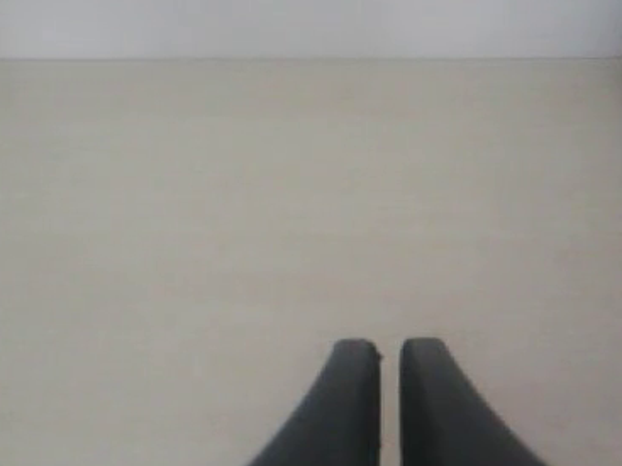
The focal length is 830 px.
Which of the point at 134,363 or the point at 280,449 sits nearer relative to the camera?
the point at 280,449

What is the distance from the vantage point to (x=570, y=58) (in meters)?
0.631

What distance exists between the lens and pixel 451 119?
1.849 ft

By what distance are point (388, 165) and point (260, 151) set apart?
8.7 centimetres

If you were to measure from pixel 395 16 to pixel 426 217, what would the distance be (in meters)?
0.231

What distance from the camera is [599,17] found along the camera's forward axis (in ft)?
1.992

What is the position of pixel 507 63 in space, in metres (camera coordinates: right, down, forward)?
(0.153, -0.132, 0.635)

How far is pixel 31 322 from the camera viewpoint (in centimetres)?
42.0

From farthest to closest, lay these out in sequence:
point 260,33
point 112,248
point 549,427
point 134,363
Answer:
point 260,33 > point 112,248 > point 134,363 > point 549,427

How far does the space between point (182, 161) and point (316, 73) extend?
0.508 ft

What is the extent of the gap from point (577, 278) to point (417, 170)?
13.7cm

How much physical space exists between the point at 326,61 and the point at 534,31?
16.5 cm

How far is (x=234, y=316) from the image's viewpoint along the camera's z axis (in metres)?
0.410

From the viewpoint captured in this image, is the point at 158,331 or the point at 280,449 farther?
the point at 158,331

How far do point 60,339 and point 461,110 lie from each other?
0.307m

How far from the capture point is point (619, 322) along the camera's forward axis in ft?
1.239

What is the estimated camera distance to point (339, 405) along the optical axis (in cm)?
9.4

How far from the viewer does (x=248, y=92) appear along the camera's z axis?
626 mm

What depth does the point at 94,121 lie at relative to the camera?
23.76 inches

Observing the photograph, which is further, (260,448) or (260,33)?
(260,33)

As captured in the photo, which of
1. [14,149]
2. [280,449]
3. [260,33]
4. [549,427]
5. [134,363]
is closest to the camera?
[280,449]

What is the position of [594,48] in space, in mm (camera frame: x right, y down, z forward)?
(217, -142, 621)

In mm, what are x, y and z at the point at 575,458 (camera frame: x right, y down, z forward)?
(102, 87, 318)
